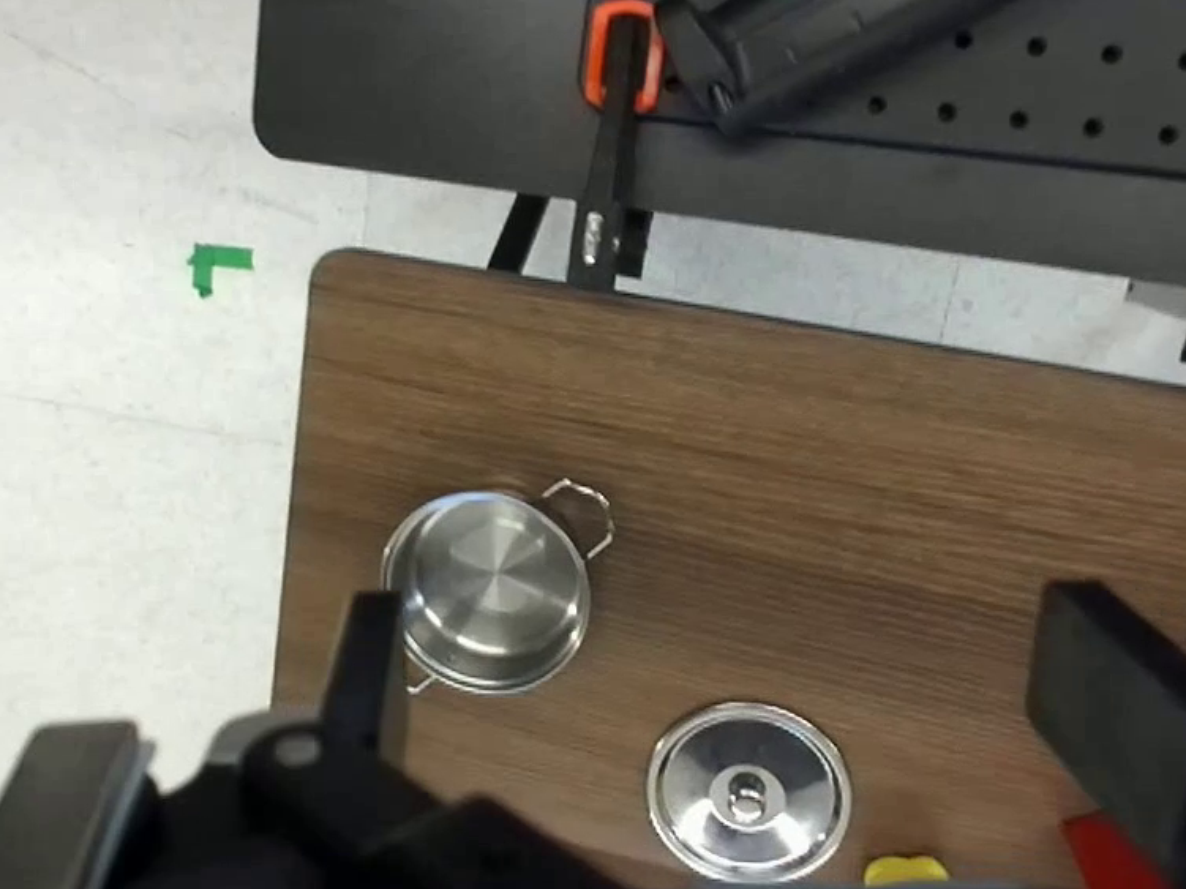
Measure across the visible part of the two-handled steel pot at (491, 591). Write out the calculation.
Physical size: about 10.1 cm
Opposite edges: (486, 491), (486, 695)
Size in the image = 695 - 491 = 204 px
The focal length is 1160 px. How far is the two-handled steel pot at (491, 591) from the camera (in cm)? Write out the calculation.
Depth = focal length * physical size / size in the image = 1160 * 10.1 / 204 = 57.4 cm
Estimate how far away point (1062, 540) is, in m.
0.51
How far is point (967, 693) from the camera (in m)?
0.54
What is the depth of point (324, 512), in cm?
58.6
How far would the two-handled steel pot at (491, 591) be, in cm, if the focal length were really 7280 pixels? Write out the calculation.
Depth = focal length * physical size / size in the image = 7280 * 10.1 / 204 = 360.4 cm
